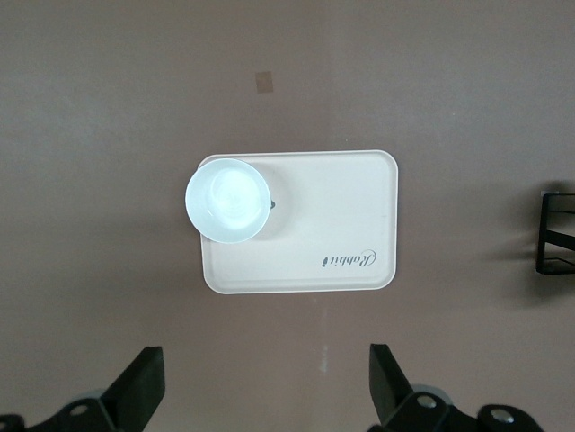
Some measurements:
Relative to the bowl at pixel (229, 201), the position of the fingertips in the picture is lower.
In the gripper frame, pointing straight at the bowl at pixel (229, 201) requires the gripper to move up.
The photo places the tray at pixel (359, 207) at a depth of 0.54 m.
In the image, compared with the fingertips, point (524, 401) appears lower.
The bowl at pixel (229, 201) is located 0.38 m from the end effector's fingertips.
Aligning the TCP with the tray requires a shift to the right.
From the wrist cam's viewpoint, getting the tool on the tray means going up.
